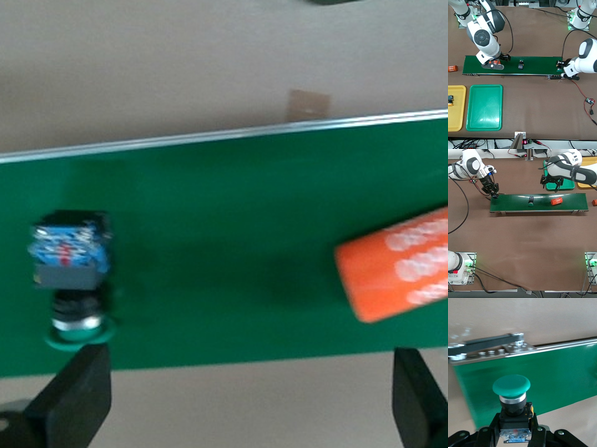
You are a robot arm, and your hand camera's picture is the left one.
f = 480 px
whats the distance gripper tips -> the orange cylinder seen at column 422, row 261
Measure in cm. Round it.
The orange cylinder seen at column 422, row 261 is 13 cm away.
